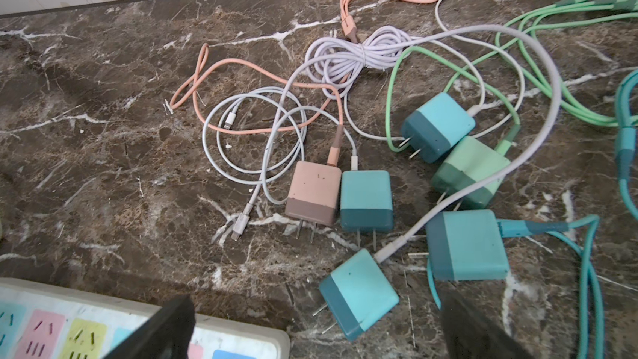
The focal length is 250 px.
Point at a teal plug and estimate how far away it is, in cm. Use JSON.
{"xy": [466, 249], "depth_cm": 16.9}
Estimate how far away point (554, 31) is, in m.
0.260
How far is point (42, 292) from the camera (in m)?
0.218
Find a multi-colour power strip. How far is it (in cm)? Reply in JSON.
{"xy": [35, 332], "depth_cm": 20.5}
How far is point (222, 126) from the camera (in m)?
0.285
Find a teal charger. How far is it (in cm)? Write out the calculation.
Pixel: (366, 194)
Edges: (366, 170), (366, 231)
Apparent span = 231 - 170 = 61 px
True span ≈ 4.7 cm
Depth = focal length * true span / apparent span = 250 * 4.7 / 61 = 19.3 cm
